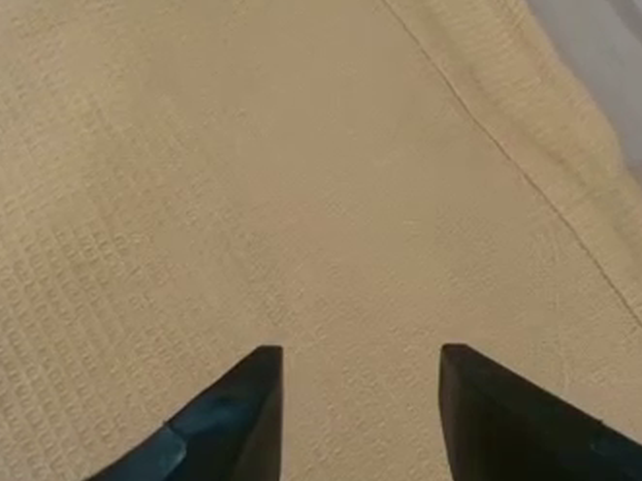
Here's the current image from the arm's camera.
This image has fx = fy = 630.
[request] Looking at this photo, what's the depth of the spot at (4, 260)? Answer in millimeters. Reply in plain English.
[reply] Relative to the camera, the spot at (4, 260) sits at a depth of 172 mm.
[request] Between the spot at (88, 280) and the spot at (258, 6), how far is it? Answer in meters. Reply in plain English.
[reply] Between the spot at (258, 6) and the spot at (88, 280), the distance is 0.112 m.
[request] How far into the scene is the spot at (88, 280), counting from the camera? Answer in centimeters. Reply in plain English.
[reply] Seen from the camera, the spot at (88, 280) lies at a depth of 17.3 cm.
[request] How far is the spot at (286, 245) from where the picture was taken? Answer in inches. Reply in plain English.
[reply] The depth of the spot at (286, 245) is 7.3 in.
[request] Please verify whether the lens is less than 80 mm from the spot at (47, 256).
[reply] no
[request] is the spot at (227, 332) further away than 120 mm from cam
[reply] yes
